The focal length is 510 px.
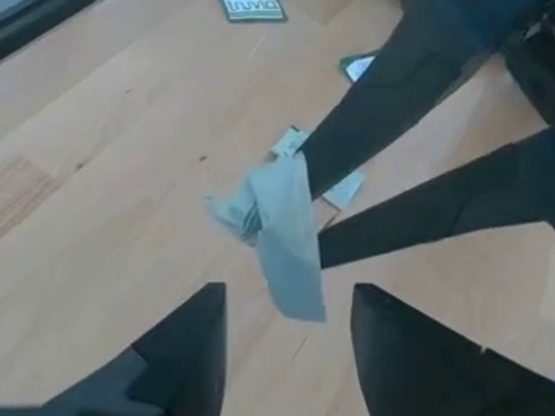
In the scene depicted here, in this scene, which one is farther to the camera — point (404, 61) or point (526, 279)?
point (526, 279)

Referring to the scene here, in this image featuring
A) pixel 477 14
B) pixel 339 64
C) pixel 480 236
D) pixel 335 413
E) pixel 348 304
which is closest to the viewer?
pixel 477 14

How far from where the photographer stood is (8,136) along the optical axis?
0.941 ft

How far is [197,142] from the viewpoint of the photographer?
12.84 inches

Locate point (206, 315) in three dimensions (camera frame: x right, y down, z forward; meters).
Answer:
(-0.012, 0.019, 0.086)

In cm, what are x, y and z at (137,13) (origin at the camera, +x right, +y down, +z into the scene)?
(-10.4, -14.4, 37.7)

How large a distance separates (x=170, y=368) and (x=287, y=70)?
348 mm

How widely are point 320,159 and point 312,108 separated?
0.277 meters

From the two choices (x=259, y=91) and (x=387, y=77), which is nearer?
(x=387, y=77)

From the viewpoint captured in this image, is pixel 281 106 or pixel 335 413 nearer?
pixel 335 413

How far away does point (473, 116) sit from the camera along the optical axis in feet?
1.401

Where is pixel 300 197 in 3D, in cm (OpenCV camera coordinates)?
(0.4, -0.2, 10.3)

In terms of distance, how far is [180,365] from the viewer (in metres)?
0.067

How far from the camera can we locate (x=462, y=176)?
99 millimetres

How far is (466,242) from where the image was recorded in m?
0.349

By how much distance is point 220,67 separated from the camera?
0.370m

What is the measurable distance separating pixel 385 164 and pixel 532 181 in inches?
10.74

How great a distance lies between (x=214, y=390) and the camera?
0.084 m

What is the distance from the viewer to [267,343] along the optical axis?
26.6 centimetres

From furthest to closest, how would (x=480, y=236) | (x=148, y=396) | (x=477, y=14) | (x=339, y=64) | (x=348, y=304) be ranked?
1. (x=339, y=64)
2. (x=480, y=236)
3. (x=348, y=304)
4. (x=477, y=14)
5. (x=148, y=396)

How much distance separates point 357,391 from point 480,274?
0.126 metres

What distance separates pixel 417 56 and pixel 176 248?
0.205 meters

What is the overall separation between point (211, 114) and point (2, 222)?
0.149 meters
